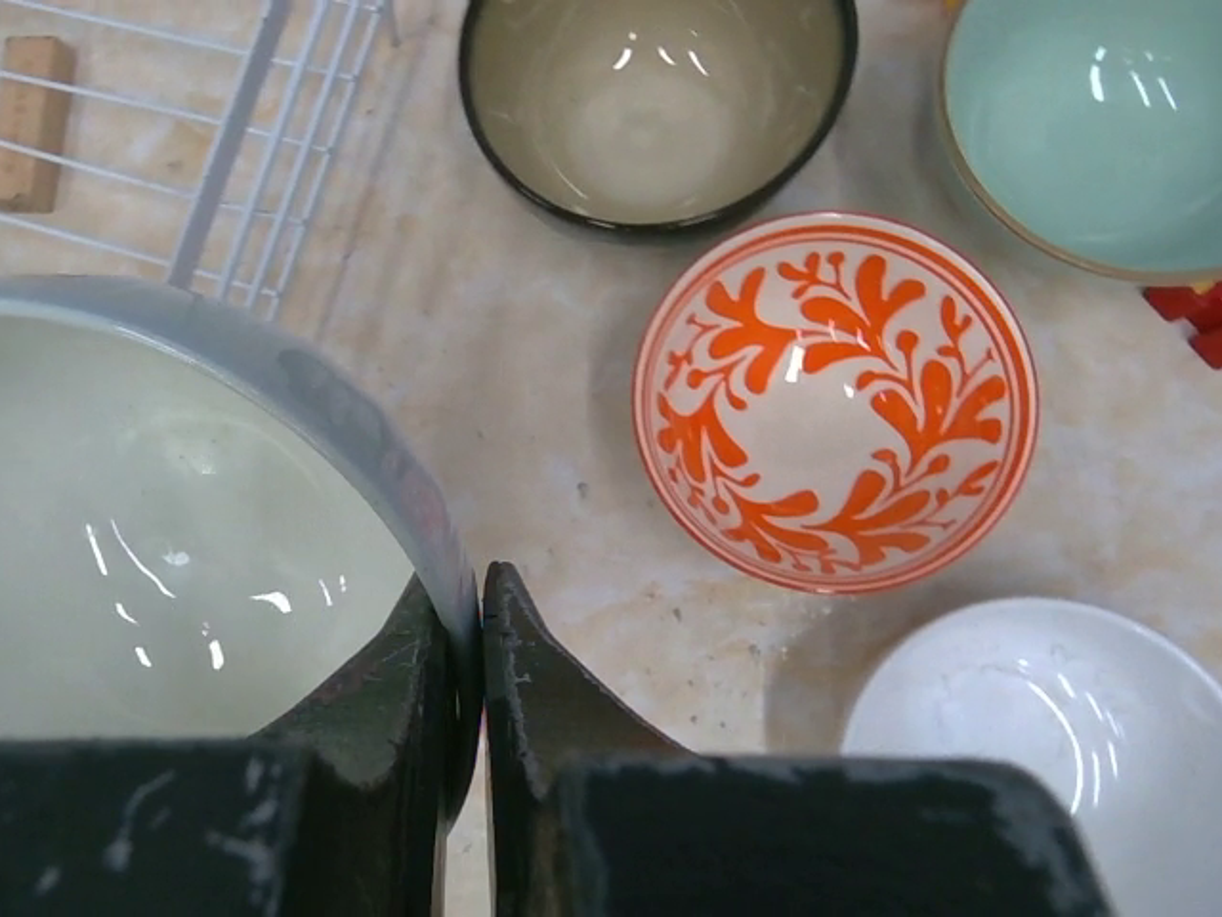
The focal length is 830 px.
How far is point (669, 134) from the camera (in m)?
0.314
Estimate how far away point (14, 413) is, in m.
0.144
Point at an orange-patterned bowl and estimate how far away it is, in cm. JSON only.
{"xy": [839, 383], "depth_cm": 28.6}
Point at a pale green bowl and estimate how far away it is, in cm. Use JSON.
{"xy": [1119, 100], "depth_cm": 26.8}
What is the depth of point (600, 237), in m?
0.261
